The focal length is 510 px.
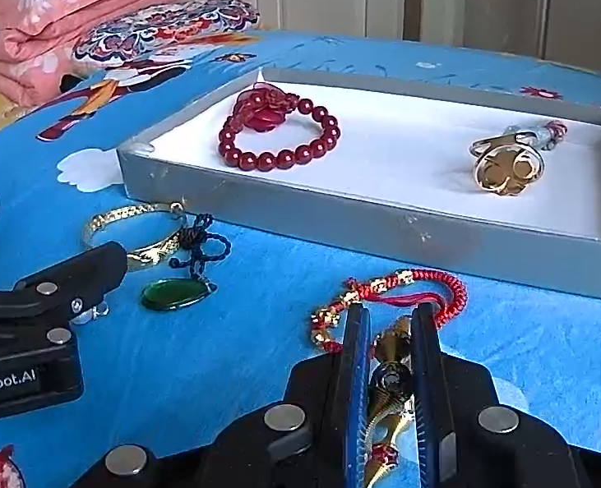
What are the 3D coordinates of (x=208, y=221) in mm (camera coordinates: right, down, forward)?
(-50, -12, 273)

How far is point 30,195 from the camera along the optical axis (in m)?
0.327

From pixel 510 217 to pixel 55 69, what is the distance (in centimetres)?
113.3

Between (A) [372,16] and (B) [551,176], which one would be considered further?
(A) [372,16]

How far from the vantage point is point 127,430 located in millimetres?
171

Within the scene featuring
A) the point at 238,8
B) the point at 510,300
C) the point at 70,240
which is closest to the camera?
the point at 510,300

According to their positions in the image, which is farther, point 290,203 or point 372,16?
point 372,16

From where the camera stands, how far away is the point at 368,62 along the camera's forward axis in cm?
51.1

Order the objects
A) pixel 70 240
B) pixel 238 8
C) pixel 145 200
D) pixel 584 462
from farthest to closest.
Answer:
pixel 238 8
pixel 145 200
pixel 70 240
pixel 584 462

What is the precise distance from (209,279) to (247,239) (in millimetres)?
35

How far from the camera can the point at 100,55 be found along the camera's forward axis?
2.681ft

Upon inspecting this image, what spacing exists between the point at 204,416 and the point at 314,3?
1.034 metres

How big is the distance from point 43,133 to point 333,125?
0.906 feet

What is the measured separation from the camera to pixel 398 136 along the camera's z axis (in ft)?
1.120

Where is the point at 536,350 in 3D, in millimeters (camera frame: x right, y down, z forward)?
(92, 44, 183)

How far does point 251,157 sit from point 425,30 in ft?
2.286

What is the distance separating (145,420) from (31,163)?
0.285m

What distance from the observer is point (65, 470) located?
15.7cm

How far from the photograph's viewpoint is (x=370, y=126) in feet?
1.162

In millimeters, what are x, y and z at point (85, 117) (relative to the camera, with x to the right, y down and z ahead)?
(-209, -113, 443)

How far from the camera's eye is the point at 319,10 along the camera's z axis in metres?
1.026

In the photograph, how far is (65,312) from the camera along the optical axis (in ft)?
0.494

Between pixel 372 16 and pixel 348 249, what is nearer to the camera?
pixel 348 249
